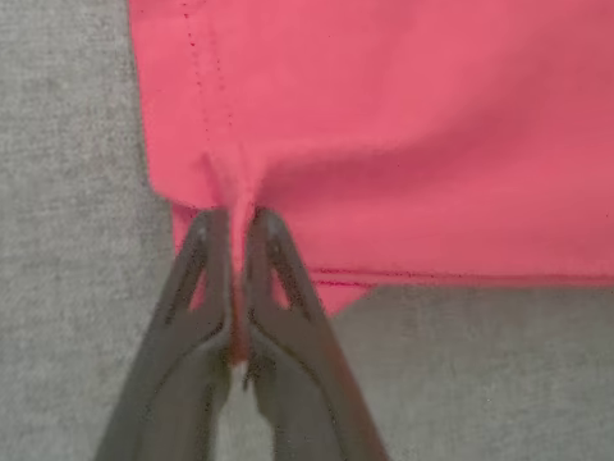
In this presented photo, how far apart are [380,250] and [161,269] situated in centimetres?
4.5

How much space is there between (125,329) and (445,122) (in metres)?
0.082

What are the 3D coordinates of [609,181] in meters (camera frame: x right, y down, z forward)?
(0.072, -0.012, 0.158)

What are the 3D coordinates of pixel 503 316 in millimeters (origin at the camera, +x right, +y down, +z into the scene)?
(47, 20, 158)

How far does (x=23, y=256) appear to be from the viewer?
0.390 feet

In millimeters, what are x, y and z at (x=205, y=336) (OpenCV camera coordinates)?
(-13, 13, 78)

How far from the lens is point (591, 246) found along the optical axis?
6.01 inches

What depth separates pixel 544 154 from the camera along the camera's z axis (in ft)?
0.509

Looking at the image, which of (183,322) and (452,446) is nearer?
(183,322)

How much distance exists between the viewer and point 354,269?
0.419 ft

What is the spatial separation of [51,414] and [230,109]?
70 millimetres

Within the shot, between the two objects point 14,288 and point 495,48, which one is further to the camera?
point 495,48

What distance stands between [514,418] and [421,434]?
0.025 metres

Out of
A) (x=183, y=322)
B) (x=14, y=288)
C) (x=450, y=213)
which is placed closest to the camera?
(x=183, y=322)

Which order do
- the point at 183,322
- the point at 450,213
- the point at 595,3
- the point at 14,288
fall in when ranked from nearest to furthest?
the point at 183,322, the point at 14,288, the point at 450,213, the point at 595,3

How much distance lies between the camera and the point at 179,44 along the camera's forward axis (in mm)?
129

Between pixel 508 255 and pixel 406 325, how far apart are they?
0.090 feet

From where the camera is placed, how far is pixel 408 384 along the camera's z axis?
0.148 metres

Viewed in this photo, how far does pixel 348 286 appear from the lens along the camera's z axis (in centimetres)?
12.7

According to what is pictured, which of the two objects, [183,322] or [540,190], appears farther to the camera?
[540,190]

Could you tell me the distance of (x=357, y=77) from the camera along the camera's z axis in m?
0.138

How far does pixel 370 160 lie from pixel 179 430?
0.078 meters

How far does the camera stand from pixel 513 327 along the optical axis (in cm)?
15.9
